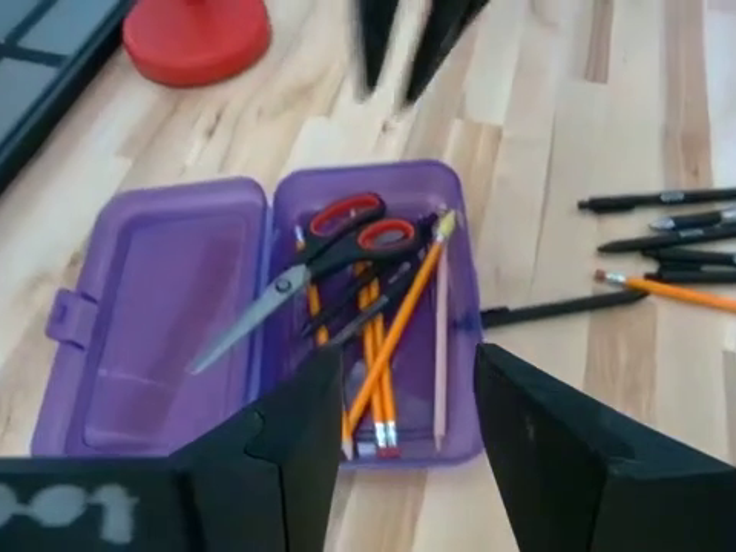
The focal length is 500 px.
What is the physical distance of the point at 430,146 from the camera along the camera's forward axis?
0.438 meters

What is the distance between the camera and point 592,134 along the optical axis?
440mm

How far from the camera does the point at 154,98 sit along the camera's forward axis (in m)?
0.478

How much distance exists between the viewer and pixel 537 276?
1.218ft

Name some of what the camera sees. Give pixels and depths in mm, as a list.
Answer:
- red-handled scissors (336, 249): 361 mm

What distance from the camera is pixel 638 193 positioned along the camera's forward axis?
1.333 feet

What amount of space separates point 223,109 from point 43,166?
0.165 meters

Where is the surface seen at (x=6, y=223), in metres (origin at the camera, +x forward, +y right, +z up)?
(0.409, -0.300, 0.044)

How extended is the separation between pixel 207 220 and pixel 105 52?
250 mm

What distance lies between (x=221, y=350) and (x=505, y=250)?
0.220 m

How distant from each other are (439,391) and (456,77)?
1.030 ft

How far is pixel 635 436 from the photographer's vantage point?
65 mm

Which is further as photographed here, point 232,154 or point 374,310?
point 232,154

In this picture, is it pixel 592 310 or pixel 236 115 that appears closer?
pixel 592 310

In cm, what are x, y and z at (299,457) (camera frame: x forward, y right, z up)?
(6.4, -0.9, -2.4)

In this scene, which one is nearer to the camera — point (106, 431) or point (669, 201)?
point (106, 431)

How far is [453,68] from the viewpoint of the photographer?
0.487 meters

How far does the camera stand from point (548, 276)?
37.1cm
